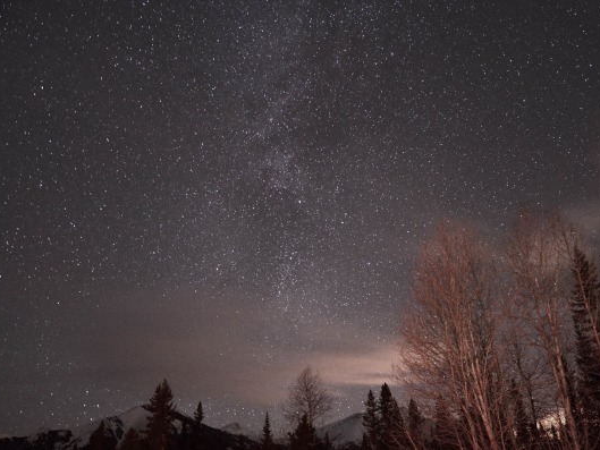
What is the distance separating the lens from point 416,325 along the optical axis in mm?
11119

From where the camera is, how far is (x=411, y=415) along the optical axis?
37.5ft

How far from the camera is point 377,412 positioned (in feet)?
161

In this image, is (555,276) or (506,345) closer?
(506,345)

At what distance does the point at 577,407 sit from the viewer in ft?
50.7

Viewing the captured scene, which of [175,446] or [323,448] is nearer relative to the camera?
[323,448]

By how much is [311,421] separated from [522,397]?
24.2 m

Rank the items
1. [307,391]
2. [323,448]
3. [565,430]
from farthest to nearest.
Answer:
1. [323,448]
2. [307,391]
3. [565,430]

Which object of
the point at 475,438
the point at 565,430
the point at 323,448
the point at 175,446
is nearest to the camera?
the point at 475,438

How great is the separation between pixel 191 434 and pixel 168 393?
5450mm

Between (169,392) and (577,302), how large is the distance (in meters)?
41.5

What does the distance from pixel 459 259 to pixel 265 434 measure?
3296cm

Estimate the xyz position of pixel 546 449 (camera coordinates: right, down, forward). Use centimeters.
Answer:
(938, 856, 1602)

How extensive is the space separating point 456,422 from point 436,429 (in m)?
2.01

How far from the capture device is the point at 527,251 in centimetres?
1605

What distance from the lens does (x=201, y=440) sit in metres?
46.7

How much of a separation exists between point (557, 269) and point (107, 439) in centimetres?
6464

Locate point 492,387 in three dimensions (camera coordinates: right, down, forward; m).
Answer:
(4.97, 4.18, 10.87)

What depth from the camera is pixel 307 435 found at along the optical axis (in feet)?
107

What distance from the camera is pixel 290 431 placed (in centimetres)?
3650

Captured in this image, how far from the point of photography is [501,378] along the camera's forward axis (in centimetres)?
1028

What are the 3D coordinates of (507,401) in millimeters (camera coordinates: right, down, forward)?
(5329, 4542, 10819)

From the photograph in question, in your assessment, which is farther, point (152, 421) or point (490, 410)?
point (152, 421)
